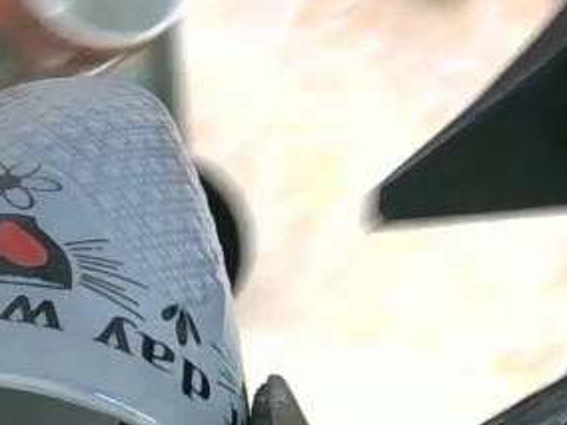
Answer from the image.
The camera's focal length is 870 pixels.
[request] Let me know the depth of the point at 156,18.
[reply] 339 mm
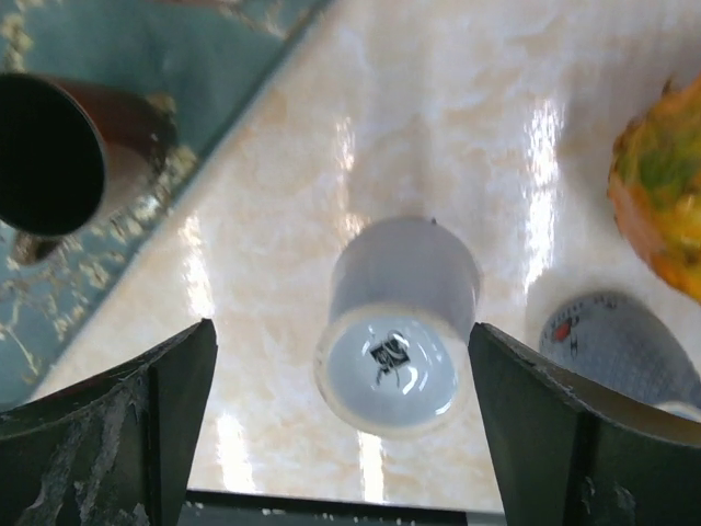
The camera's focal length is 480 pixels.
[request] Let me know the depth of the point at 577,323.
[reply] 251 mm
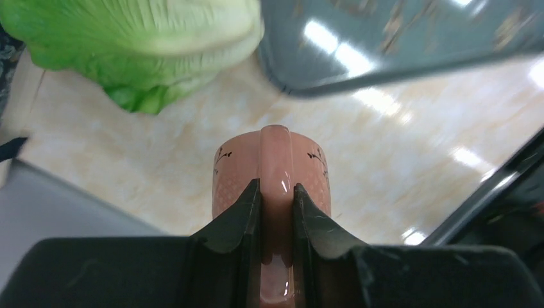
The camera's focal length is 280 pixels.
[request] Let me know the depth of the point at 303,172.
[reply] 156 mm
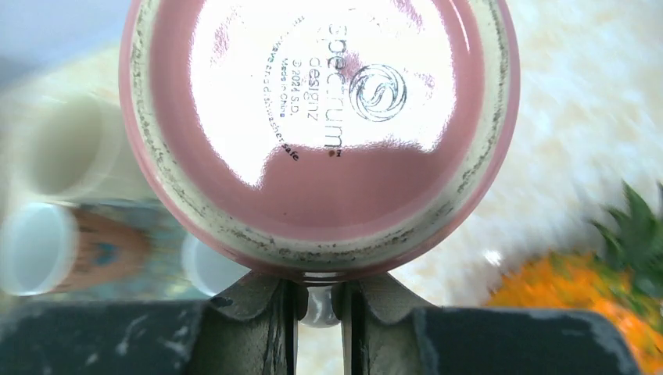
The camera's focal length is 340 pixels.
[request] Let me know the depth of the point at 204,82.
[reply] 82 mm
